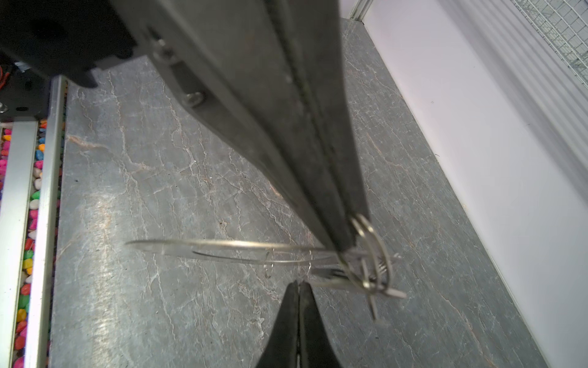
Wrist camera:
Which is nearer in depth, the counter at (102, 207) or the spot at pixel (516, 147)?
=> The counter at (102, 207).
Which of the spot at pixel (527, 173) and the spot at pixel (429, 352) is at the greater distance from the camera?
=> The spot at pixel (527, 173).
Based on this photo, what's the distance between the wall at (509, 127) and the counter at (102, 207)? A rough figure will do. Don't use digits.
=> Seventy-two centimetres.
